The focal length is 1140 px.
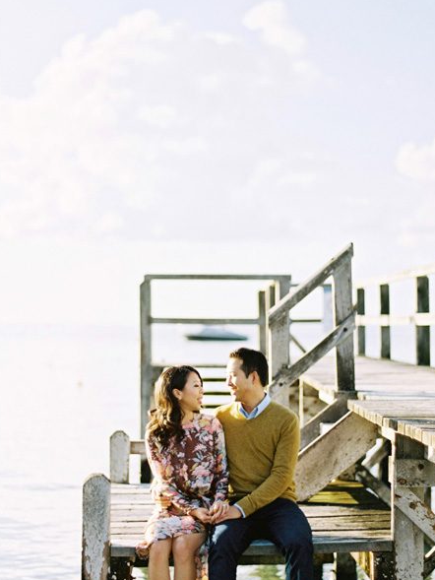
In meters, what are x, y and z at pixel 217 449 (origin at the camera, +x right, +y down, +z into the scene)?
(0.00, 0.95, 6.82)

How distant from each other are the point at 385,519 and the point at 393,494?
1.18 m

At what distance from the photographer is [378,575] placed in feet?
23.6

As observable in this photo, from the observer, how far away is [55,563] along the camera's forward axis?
1476 cm

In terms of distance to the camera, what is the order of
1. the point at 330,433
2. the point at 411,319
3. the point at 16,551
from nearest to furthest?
the point at 330,433 < the point at 411,319 < the point at 16,551

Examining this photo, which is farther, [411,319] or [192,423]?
[411,319]

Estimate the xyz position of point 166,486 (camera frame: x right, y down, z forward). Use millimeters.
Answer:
(-299, 1160, 6765)

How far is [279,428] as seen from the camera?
6.84 metres

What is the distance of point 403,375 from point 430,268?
120 centimetres

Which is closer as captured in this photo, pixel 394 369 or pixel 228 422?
pixel 228 422

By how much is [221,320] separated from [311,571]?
7075 millimetres

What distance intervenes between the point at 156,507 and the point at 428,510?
1.63 m

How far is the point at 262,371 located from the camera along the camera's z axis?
690cm

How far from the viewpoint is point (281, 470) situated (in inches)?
269

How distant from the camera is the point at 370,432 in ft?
26.5

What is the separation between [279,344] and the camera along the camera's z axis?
863 cm

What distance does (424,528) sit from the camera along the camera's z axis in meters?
6.81

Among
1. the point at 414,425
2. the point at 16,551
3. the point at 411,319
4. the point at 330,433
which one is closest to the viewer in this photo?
the point at 414,425

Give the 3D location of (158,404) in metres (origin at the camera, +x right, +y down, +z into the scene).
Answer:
(-0.35, 0.67, 6.73)

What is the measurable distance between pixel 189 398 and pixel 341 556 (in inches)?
137

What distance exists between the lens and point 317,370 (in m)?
12.7

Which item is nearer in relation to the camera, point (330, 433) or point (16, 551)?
point (330, 433)

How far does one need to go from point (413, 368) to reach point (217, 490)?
7292mm
